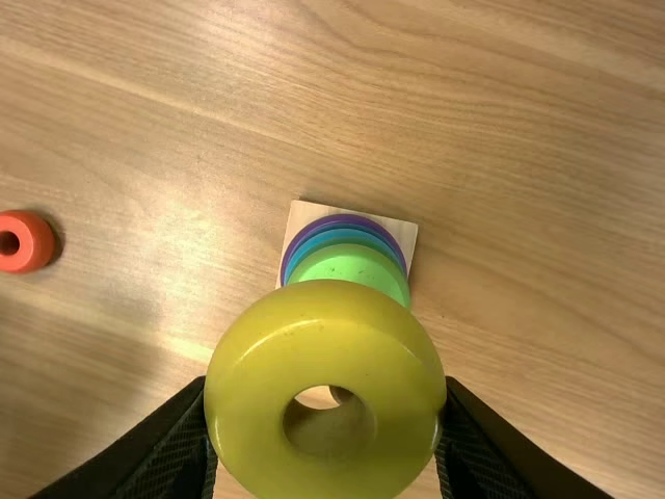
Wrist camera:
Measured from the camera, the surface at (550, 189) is 0.272 m away.
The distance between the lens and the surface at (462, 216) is 0.276 m.
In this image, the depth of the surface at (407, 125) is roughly 0.269 m.
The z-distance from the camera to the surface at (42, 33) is 0.267 m.
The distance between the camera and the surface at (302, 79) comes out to 0.267 m.
